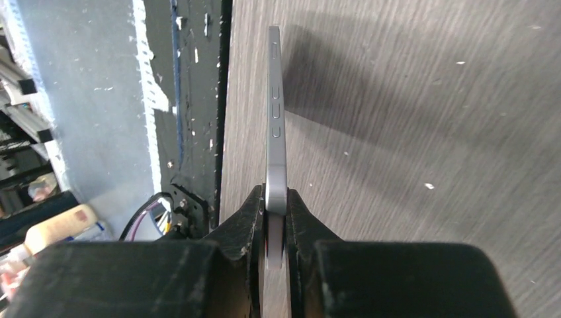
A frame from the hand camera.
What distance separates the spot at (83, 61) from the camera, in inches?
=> 16.2 in.
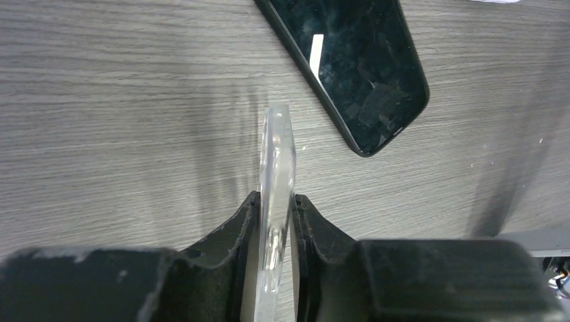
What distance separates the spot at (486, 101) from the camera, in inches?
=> 10.7 in.
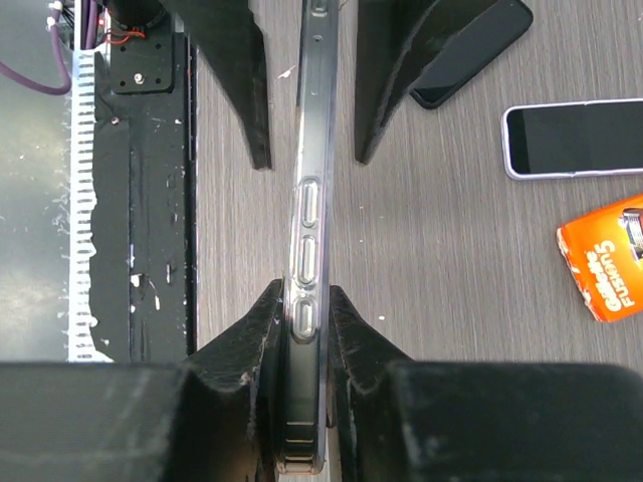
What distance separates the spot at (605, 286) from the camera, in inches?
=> 16.2 in.
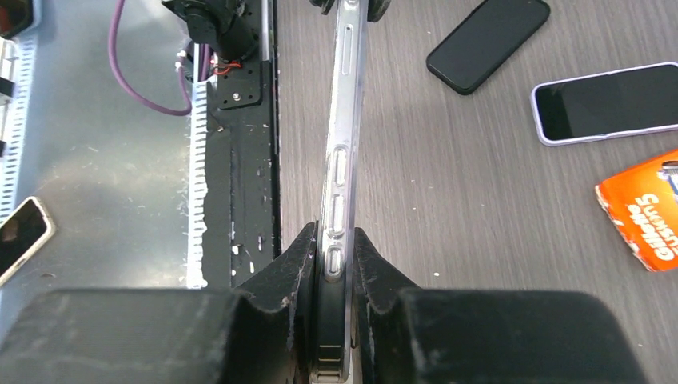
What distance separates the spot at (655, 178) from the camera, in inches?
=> 13.7 in.
